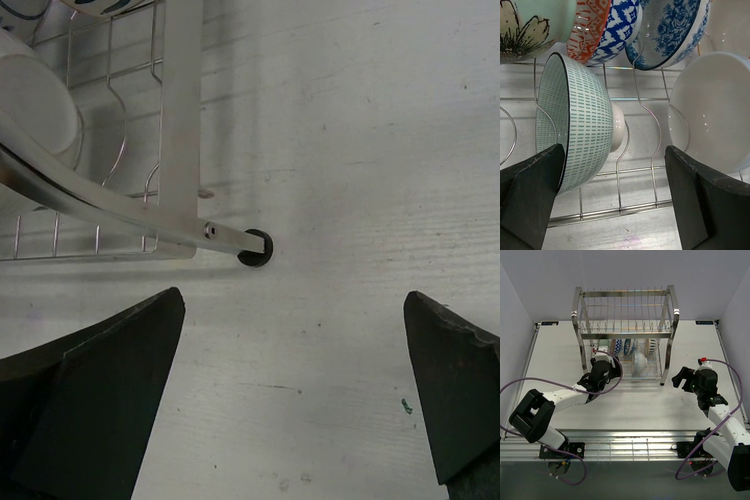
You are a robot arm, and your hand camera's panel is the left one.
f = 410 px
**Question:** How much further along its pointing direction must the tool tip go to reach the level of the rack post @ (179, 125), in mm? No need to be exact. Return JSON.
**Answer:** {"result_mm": 100}

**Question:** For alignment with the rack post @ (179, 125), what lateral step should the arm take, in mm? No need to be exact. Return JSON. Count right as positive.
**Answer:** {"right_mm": -60}

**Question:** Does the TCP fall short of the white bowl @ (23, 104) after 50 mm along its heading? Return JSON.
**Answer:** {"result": true}

